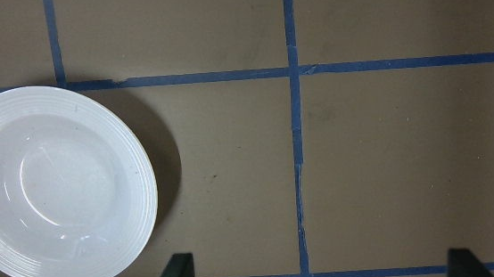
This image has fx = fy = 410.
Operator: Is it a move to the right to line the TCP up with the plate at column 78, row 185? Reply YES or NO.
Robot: NO
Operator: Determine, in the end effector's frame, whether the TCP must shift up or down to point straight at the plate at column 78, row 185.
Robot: down
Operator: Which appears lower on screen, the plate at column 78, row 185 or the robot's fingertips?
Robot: the robot's fingertips
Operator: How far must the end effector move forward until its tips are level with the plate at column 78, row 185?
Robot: 29.2 cm
